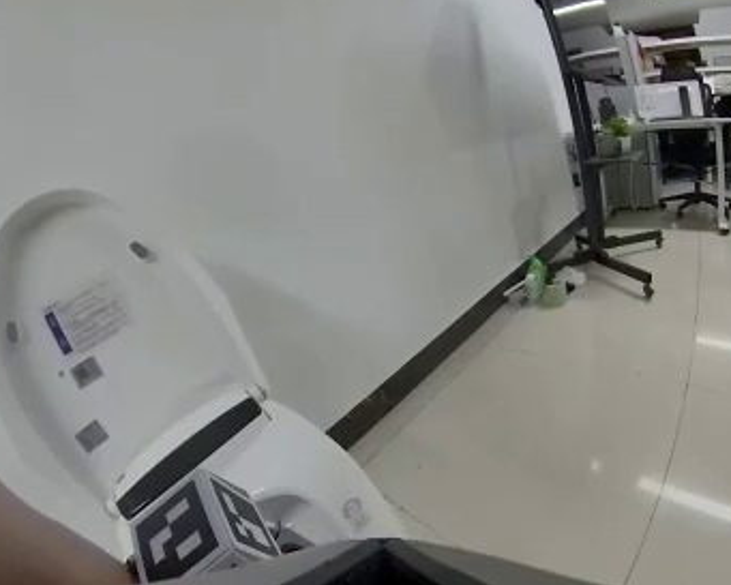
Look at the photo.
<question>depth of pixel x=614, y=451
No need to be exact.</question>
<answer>roughly 27 inches</answer>
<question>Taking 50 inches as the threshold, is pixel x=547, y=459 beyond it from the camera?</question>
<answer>no</answer>
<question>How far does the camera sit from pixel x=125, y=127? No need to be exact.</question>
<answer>roughly 26 inches</answer>
